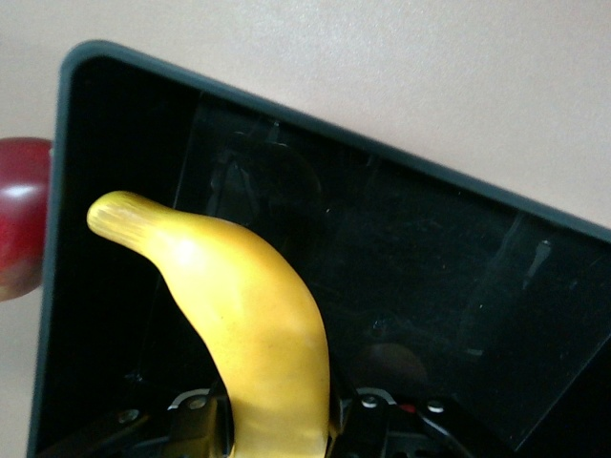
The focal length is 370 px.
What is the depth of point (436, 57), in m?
0.19
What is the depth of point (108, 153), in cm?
14.3
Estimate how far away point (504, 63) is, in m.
0.19
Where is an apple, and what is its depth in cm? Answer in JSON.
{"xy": [24, 156], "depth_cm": 17.4}
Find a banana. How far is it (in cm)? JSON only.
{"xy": [253, 312], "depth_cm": 11.5}
